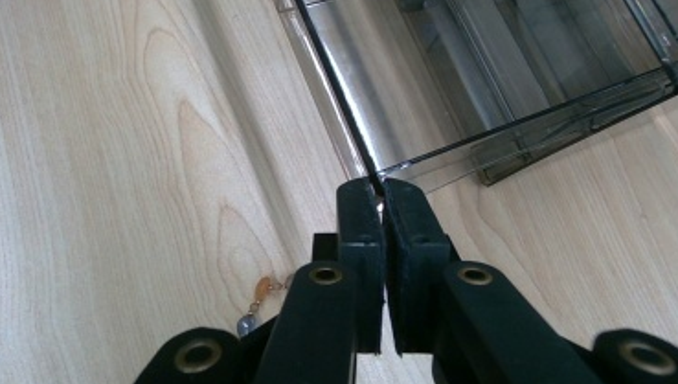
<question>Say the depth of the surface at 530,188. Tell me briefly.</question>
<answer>Roughly 0.216m.</answer>
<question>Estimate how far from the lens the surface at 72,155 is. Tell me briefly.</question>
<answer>Close to 0.177m.</answer>
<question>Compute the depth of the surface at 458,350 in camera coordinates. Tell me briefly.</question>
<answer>Looks like 0.066m.</answer>
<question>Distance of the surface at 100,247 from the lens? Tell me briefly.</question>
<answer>Estimated at 0.170m.</answer>
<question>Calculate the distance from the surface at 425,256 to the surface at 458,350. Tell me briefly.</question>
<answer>About 0.017m, straight-line.</answer>
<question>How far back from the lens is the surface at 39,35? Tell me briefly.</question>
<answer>Looks like 0.188m.</answer>
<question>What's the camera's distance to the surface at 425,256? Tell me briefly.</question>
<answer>Roughly 0.075m from the viewpoint.</answer>
